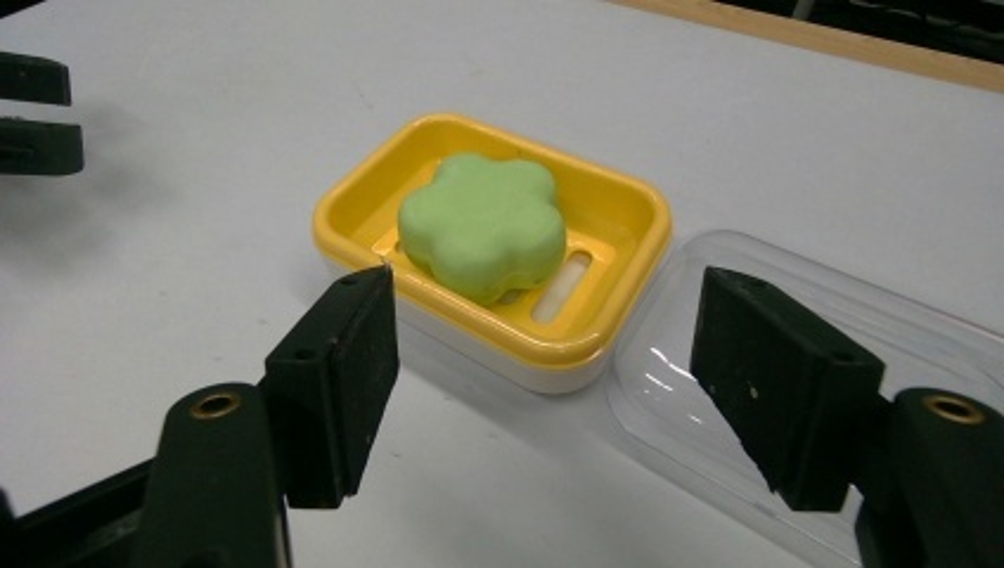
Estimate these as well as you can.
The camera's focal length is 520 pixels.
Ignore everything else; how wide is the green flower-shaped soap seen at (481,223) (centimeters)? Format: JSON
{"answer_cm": 6.2}
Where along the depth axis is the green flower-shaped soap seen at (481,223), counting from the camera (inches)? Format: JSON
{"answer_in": 7.3}
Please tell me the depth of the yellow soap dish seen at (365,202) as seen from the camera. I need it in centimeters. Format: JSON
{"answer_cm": 22.6}
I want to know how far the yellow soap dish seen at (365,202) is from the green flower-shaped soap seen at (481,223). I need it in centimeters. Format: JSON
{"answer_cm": 6.7}
